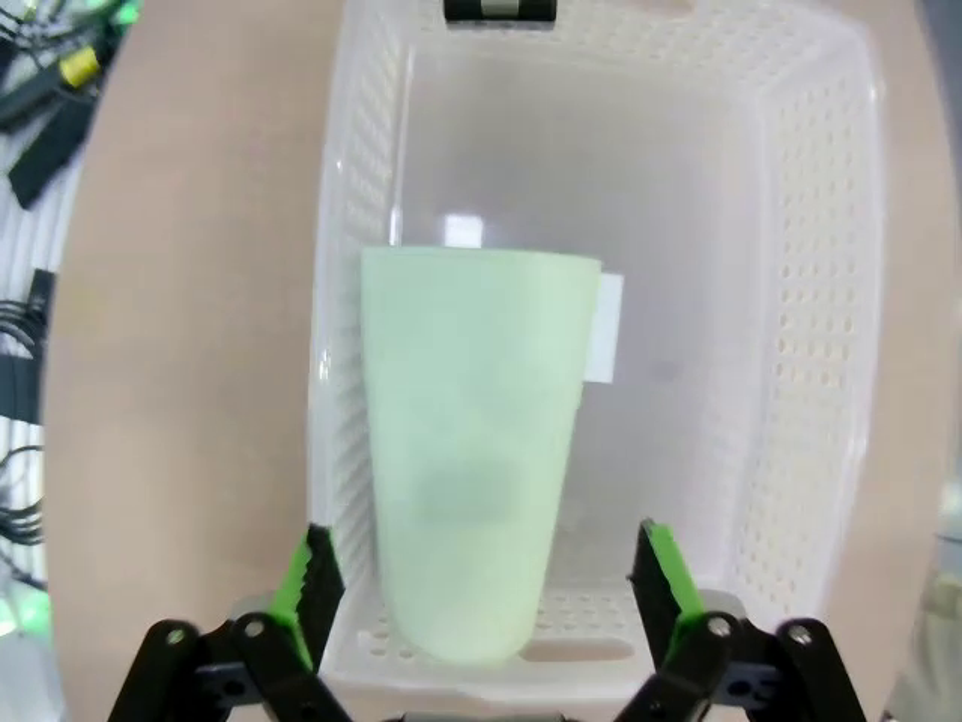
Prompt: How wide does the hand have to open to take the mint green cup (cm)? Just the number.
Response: 6.7

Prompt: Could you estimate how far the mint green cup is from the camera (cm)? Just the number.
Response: 16.9

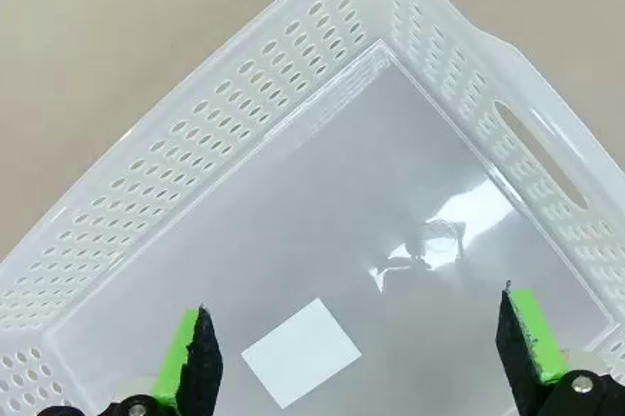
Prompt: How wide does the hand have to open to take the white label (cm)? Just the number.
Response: 3.6

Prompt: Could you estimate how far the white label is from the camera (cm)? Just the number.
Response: 24.3

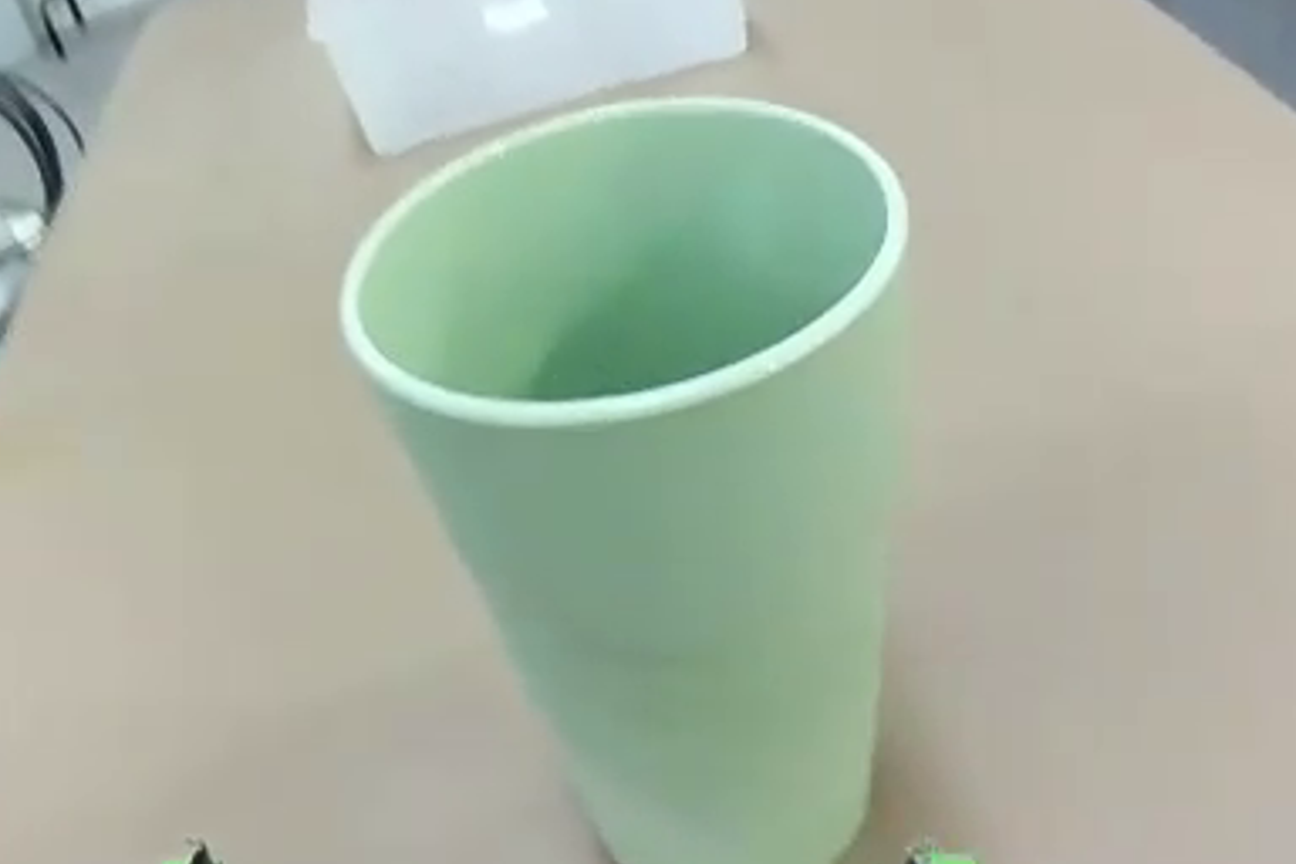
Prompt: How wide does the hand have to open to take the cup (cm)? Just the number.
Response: 7.5

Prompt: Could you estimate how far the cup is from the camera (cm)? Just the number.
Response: 16.8

